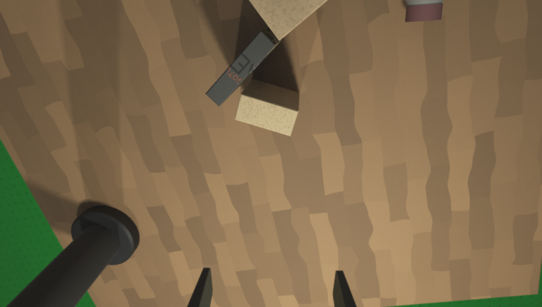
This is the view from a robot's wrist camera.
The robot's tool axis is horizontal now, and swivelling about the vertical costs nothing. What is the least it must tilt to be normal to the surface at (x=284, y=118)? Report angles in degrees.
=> 90
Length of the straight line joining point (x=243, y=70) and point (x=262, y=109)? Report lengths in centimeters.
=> 4.8
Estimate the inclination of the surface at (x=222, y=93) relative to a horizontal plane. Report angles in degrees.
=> 0
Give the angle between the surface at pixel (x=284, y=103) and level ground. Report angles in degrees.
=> 89
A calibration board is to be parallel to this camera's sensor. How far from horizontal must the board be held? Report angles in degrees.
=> 23
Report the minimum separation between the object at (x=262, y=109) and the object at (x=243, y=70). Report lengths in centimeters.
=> 0.6
